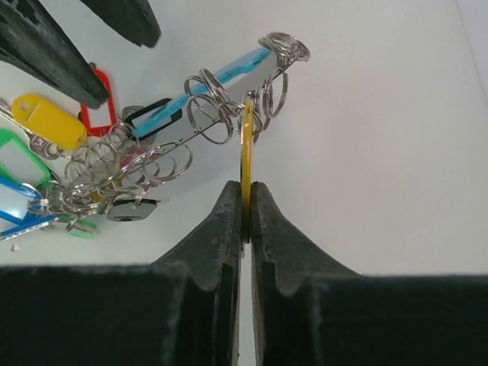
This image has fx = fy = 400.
1. Would the orange-yellow key at (38, 114) be too wide to fit between fingers spread 1 cm apart?
[A] No
[B] Yes
B
2. Would the red-tagged key at (98, 119) have to shift to the right or to the left to be centred horizontally in the shot?
[A] left
[B] right
B
3. For horizontal centring in the photo, must the orange-yellow key at (38, 114) travel left or right?
[A] right
[B] left
A
